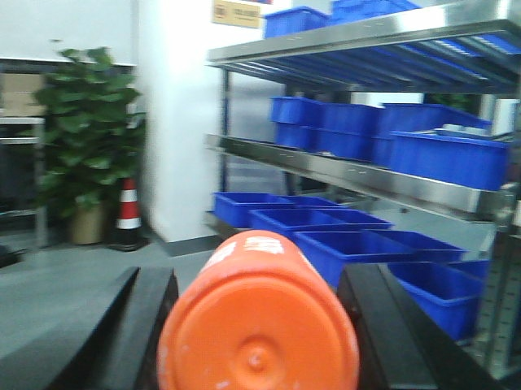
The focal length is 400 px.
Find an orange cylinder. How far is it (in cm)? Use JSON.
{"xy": [260, 321], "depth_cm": 8.3}
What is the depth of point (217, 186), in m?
3.085
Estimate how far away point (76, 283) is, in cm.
263.7
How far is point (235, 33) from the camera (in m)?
2.959
